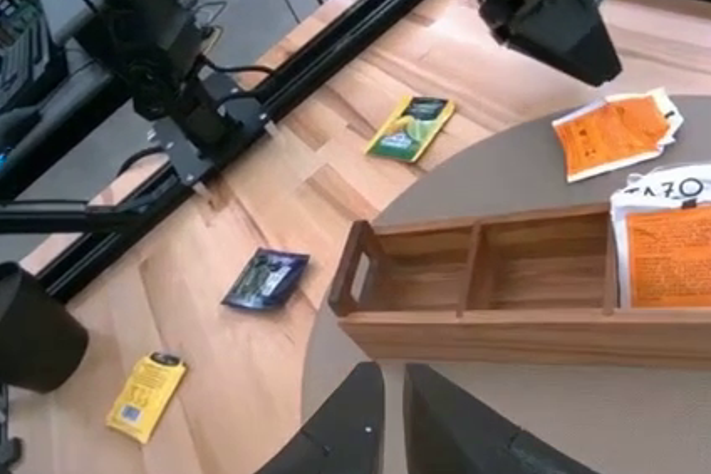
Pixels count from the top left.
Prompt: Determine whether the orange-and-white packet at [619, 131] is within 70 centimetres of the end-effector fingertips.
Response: Yep

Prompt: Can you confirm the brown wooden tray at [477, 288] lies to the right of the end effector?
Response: Yep

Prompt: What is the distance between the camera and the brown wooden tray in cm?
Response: 32.1

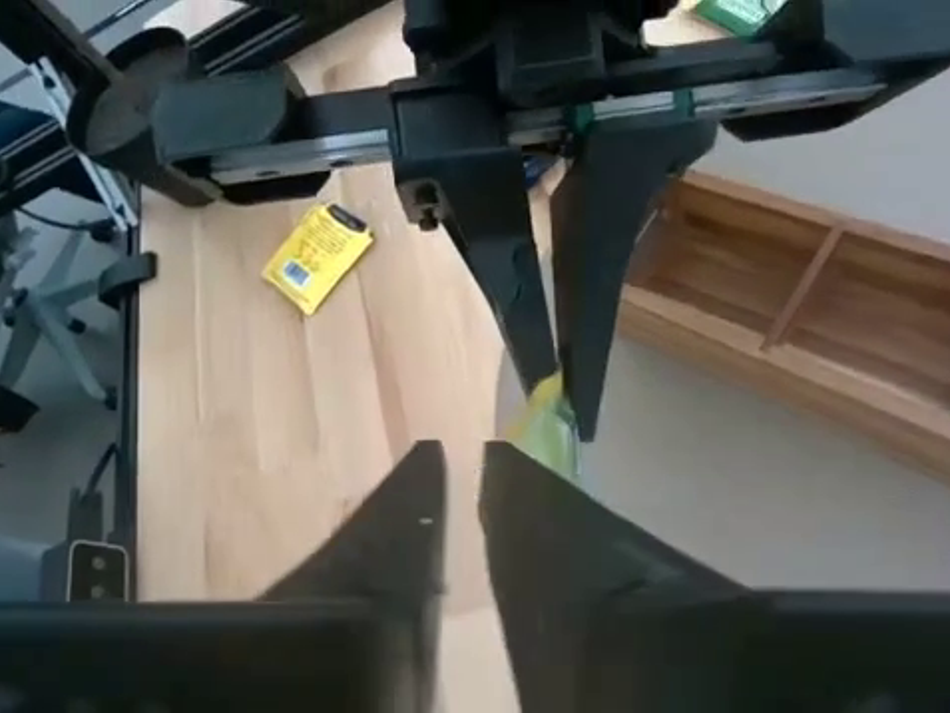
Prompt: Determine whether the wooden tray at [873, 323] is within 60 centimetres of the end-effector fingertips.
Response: Yep

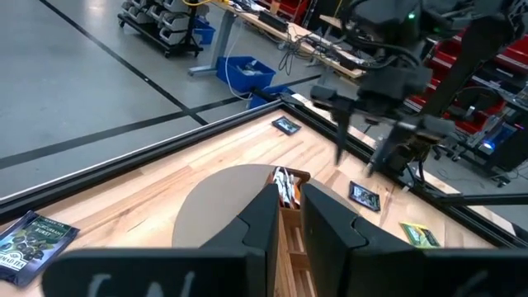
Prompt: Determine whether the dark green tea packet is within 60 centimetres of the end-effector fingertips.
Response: Yep

